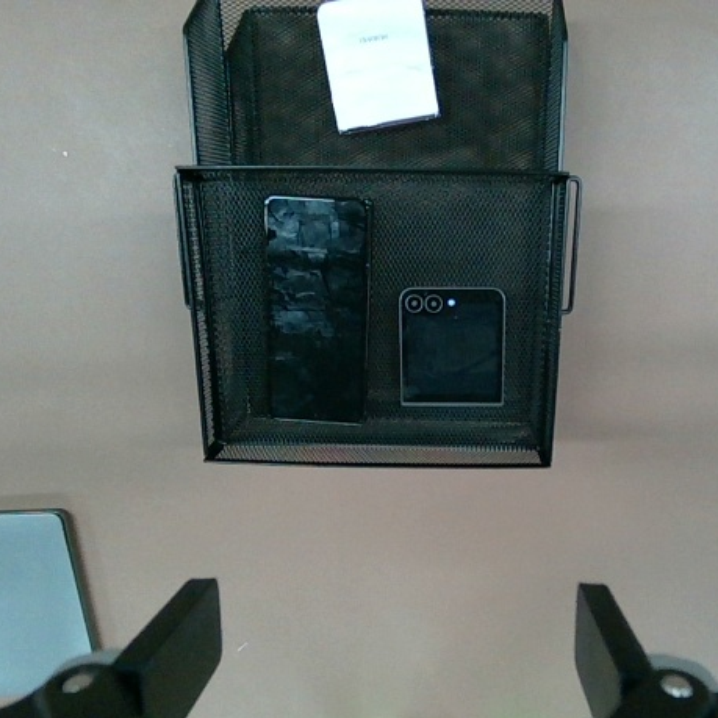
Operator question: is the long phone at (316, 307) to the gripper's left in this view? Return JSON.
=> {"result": true}
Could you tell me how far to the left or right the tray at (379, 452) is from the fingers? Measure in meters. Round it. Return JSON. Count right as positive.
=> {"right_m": -0.03}
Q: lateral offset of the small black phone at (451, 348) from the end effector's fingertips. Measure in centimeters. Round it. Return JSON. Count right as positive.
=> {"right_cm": 2}
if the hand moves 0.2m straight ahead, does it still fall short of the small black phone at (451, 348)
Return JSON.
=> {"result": true}
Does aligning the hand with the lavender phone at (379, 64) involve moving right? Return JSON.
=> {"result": false}
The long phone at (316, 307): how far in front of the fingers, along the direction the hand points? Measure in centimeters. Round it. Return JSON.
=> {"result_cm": 26}
